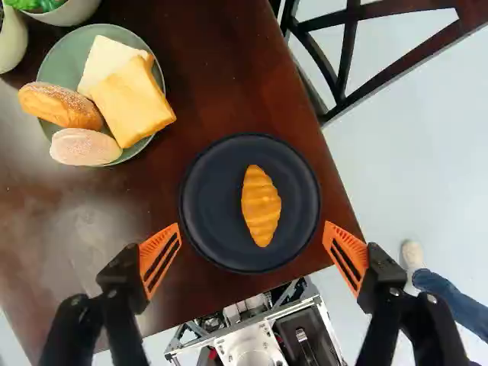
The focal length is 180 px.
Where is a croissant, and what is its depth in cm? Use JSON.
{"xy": [261, 205], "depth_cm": 30.1}
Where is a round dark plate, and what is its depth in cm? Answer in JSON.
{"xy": [208, 229], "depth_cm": 34.7}
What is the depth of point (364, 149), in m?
1.05
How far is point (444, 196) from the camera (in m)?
1.05
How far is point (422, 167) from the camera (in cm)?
105.1
